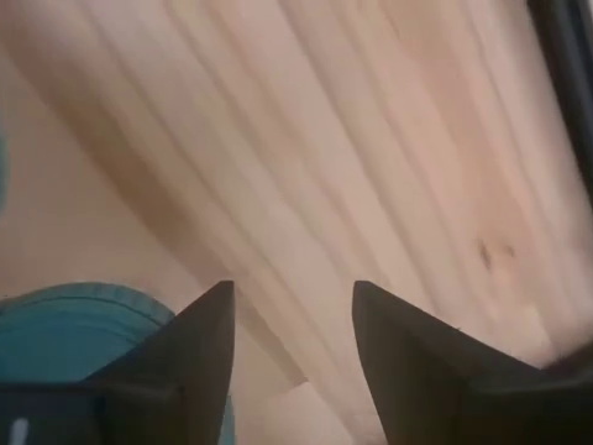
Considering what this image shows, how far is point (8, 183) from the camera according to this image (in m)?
0.228

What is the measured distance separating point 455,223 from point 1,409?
30.5 cm

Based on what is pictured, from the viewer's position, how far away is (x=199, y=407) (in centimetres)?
6.5

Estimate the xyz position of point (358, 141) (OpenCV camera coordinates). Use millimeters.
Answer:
(40, -53, 265)

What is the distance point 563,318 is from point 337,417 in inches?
8.28

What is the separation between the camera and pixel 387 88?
25.7cm

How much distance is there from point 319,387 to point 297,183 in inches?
6.85

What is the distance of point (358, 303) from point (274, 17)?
18.9 centimetres

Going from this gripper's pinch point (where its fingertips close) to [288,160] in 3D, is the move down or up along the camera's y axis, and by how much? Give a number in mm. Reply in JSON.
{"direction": "up", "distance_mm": 60}

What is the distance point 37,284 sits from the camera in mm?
252

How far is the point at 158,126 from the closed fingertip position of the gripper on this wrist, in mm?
171

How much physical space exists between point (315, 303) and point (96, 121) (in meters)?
0.194

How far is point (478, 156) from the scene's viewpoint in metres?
0.286

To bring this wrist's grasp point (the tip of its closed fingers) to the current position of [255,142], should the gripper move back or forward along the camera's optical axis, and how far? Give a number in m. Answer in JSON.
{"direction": "forward", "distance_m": 0.142}

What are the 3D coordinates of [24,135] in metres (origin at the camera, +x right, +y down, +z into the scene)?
(-0.160, -0.051, 0.221)

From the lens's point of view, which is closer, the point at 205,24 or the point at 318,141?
the point at 205,24

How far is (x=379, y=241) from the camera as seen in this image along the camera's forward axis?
29.5 cm

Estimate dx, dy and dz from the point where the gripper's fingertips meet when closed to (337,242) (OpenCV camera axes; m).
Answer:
(0.028, -0.005, 0.178)

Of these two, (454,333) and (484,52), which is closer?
(454,333)

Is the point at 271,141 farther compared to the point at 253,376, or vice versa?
the point at 253,376

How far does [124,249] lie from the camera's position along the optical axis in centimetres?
25.7

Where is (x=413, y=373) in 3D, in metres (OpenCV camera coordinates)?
(0.021, 0.028, 0.075)

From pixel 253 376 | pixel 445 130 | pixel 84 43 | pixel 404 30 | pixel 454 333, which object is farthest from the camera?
pixel 253 376

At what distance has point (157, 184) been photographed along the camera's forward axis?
247mm

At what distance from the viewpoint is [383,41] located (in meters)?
0.247

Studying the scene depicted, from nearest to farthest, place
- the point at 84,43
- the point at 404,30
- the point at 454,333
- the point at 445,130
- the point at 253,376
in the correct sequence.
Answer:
the point at 454,333 < the point at 84,43 < the point at 404,30 < the point at 445,130 < the point at 253,376

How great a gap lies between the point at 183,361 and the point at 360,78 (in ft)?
0.746
